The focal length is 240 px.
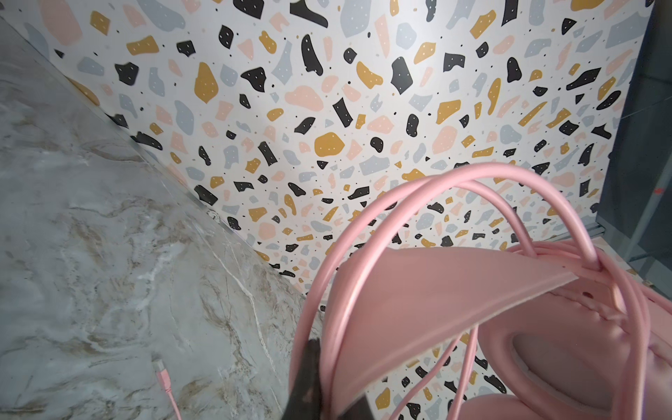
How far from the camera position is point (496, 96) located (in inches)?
19.07

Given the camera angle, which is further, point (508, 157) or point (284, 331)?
point (284, 331)

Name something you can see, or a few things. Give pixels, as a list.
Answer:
- headband [418,302]

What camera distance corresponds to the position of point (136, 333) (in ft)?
1.15

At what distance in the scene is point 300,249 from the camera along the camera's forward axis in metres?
0.73

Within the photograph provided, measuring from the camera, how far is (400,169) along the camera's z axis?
57.6 centimetres

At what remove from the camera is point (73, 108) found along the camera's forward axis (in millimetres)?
385

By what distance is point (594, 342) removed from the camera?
11.1 centimetres

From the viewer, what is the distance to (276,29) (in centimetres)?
39.0

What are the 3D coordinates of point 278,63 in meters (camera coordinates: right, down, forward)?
(-0.096, -0.263, 0.421)

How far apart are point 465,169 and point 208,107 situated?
1.669ft

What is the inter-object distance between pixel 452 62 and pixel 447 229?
427mm

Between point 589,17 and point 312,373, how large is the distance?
2.235 feet

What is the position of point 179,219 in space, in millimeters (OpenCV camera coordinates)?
(-317, -4, 491)

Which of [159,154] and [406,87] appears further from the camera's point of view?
[159,154]

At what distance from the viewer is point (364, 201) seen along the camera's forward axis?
2.069 feet

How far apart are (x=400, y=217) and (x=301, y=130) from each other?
0.47 meters

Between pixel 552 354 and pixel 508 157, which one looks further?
pixel 508 157
